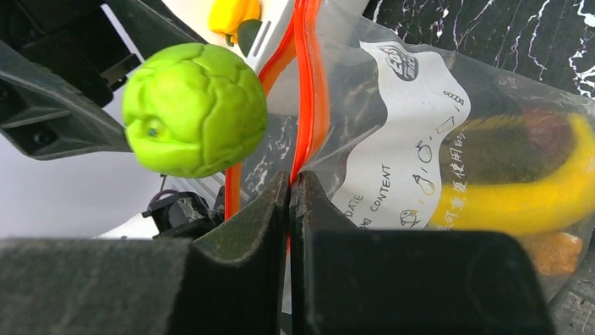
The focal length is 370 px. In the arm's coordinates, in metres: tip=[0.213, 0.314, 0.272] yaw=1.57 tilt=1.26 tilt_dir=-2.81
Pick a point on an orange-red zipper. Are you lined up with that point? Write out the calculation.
Orange-red zipper: pixel (313, 73)
Going straight down, the gripper lands at: (342, 184)
Gap right in the picture ≈ 0.010 m, after correcting for the viewing angle (in raw pixels, the point is left of the landing spot)
Gap up in the picture ≈ 0.044 m
Picture right, in the arm's axes = (cos(yaw), sin(yaw)) = (cos(1.57), sin(1.57)) = (0.001, 1.000)
Picture up, in the arm's axes = (-sin(yaw), cos(yaw)) = (-1.000, 0.001)
Move = gap right × picture right + gap up × picture up = 0.010 × (0.001, 1.000) + 0.044 × (-1.000, 0.001) = (-0.044, 0.010) m
Goal = tip + move = (0.213, 0.314) + (-0.044, 0.010) = (0.169, 0.324) m
Length of the move = √((-0.044)² + 0.010²) = 0.045 m
Lined up (within 0.02 m)? 0.045 ≥ 0.02, so no
